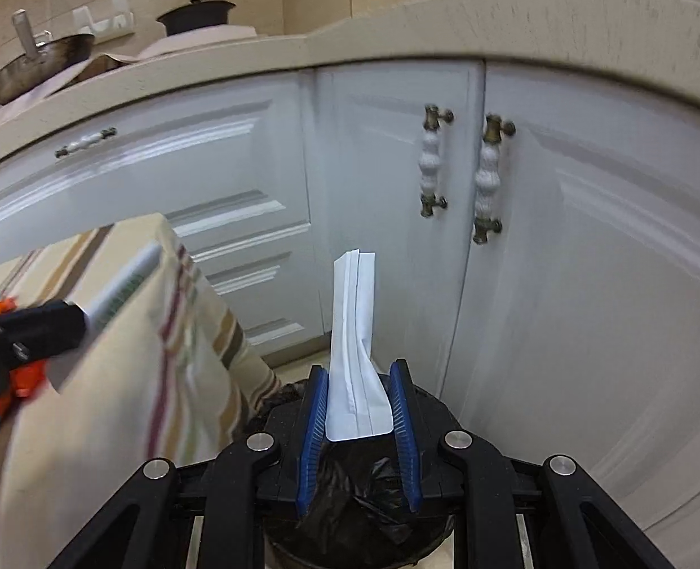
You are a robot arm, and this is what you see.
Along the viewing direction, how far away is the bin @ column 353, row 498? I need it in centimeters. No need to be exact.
Somewhere near 39 centimeters.
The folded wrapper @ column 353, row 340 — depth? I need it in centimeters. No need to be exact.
The camera is 13 centimeters from the folded wrapper @ column 353, row 340.
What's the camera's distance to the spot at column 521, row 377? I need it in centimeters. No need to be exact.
Maybe 32 centimeters.
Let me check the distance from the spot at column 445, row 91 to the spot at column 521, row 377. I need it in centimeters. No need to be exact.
About 30 centimeters, straight-line.
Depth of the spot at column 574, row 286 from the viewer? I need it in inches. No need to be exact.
It's 9 inches away.
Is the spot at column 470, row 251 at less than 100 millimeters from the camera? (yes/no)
No
